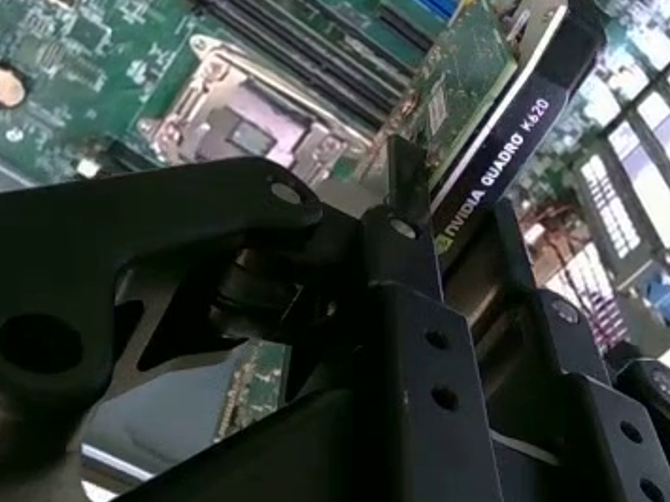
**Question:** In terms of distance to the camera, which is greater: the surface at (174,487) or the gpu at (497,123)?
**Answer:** The gpu at (497,123).

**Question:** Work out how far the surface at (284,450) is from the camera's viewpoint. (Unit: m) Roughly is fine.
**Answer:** 0.08 m.

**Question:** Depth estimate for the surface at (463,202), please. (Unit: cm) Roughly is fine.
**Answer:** 14 cm.

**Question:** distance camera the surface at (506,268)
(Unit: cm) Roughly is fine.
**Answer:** 12 cm.

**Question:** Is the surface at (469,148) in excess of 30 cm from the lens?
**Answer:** No.

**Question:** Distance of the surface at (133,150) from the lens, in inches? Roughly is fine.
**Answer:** 16 in.

